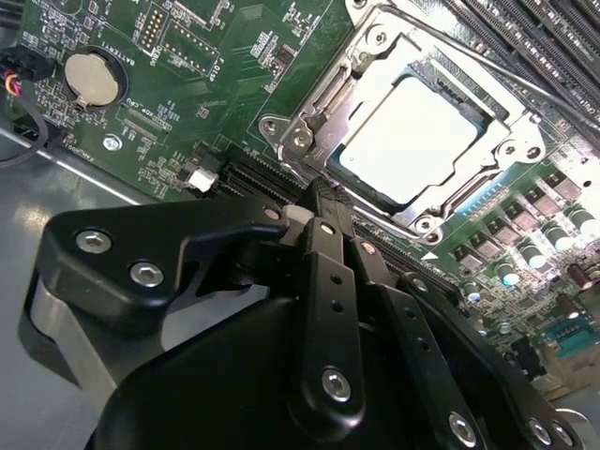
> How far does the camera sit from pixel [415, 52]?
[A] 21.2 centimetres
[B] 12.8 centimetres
[B] 12.8 centimetres
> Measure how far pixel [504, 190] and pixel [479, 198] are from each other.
1.1 centimetres
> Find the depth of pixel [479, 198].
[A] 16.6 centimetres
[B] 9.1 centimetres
[A] 16.6 centimetres
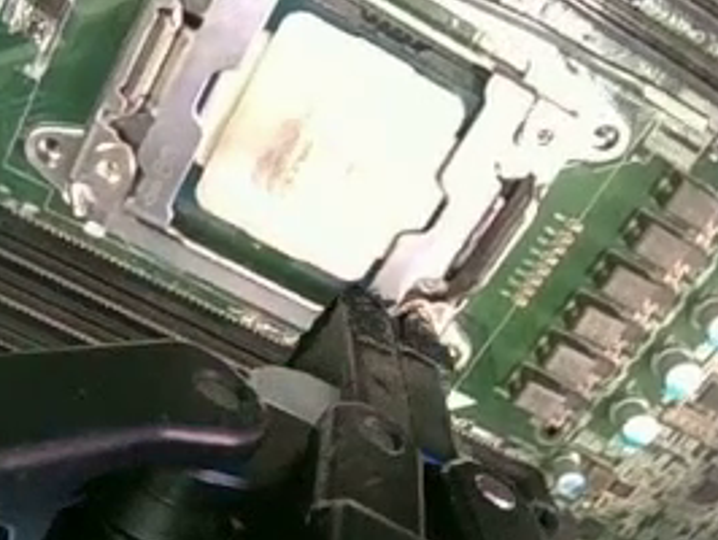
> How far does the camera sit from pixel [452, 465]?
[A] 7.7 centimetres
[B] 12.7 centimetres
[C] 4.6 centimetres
[B] 12.7 centimetres
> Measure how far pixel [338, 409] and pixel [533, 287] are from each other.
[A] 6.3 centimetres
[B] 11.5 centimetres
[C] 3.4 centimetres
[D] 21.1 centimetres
[B] 11.5 centimetres
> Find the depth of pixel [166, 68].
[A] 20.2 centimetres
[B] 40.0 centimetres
[A] 20.2 centimetres
